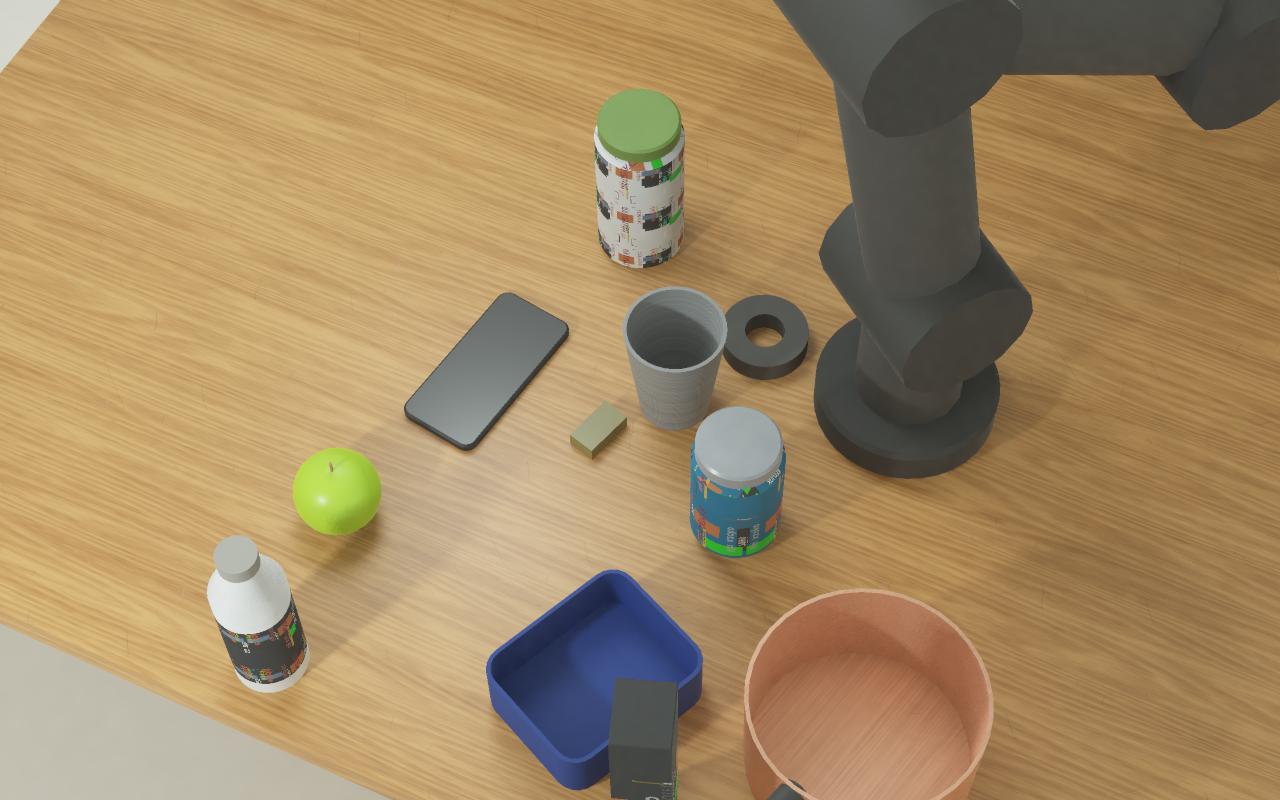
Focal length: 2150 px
The range from the camera to the phone at 486,371 is 5.6 feet.
The real-world distance between the phone at 486,371 and the block at 598,430 is approximately 0.4 feet.
From the lens, the block at 598,430 is about 5.5 feet away.
The jar at 737,482 lies at roughly 5.0 feet from the camera.
From the jar at 737,482 to the point at 954,753 it is 0.8 feet.
Between the point at 1013,51 and the point at 519,311, the greater distance from the camera belongs to the point at 519,311.
The estimated depth of the point at 469,407 from the camera is 5.6 feet.
The point at 954,753 lies at roughly 5.1 feet from the camera.
